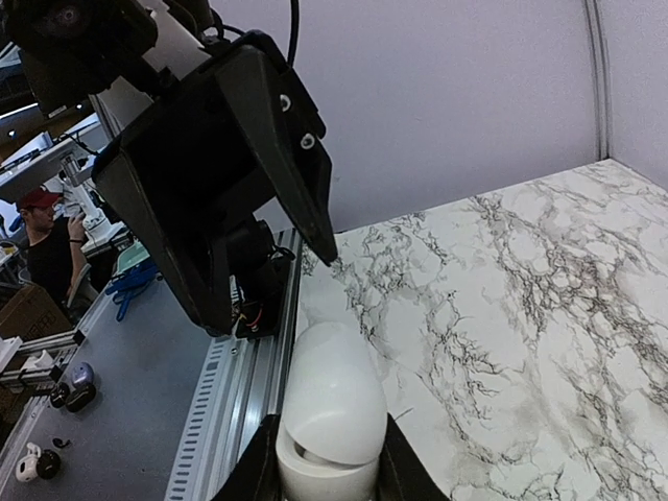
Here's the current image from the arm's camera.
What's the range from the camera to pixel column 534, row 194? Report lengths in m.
0.585 metres
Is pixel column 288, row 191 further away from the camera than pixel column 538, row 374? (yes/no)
no
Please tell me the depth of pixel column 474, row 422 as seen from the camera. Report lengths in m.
0.293 metres
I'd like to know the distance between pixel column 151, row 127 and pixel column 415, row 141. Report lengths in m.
0.607 metres
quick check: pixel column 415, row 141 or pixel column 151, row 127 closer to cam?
pixel column 151, row 127
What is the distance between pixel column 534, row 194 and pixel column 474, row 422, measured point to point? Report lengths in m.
0.464 metres
